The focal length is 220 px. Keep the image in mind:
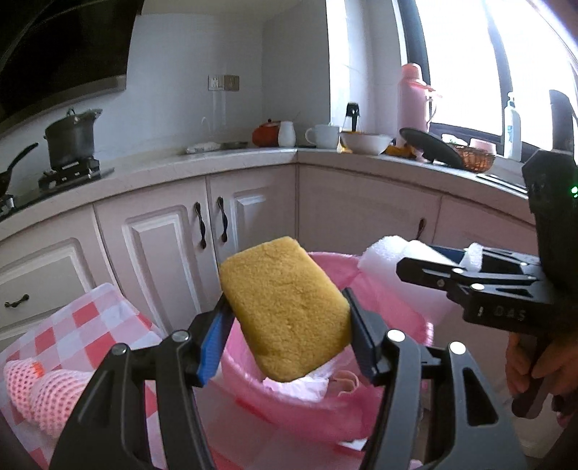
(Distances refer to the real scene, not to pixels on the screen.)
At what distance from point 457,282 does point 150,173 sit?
0.532 meters

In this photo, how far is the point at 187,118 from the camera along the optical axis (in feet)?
2.912

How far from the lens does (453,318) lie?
1.301 ft

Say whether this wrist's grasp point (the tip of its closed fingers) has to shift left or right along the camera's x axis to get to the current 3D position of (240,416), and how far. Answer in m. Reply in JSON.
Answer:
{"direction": "left", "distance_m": 0.048}

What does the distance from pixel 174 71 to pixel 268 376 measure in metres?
1.208

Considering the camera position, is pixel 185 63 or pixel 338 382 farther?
pixel 185 63

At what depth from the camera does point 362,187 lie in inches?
20.46

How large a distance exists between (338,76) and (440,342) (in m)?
1.006

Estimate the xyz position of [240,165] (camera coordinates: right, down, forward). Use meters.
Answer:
(-0.125, -0.189, 0.548)

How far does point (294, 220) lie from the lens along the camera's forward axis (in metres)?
0.760

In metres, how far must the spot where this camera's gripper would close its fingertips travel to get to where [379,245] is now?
0.091

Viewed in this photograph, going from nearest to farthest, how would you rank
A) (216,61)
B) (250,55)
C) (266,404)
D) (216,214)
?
1. (266,404)
2. (216,214)
3. (216,61)
4. (250,55)

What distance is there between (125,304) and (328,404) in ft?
1.192

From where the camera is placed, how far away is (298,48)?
762mm

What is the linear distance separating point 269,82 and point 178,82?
483 millimetres

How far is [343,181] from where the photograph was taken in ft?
1.847

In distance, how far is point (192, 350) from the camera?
0.236ft

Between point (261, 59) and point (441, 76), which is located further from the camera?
point (261, 59)

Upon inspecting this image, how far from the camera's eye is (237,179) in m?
0.578

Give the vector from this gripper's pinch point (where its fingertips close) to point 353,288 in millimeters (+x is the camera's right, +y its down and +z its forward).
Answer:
(98, 41, 189)

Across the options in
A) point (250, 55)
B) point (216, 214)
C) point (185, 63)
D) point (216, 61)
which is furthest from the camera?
point (250, 55)

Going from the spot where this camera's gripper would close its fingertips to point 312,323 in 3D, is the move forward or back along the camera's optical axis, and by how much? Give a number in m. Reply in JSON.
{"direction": "back", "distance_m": 0.038}

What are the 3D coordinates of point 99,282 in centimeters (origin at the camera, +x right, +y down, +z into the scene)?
(-47.8, 11.4, 40.5)

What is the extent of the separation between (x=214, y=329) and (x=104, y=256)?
52.2 centimetres

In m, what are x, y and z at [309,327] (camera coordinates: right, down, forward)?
(0.009, 0.039, 0.091)

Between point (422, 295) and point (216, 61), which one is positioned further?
point (216, 61)

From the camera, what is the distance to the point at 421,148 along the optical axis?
0.559 m
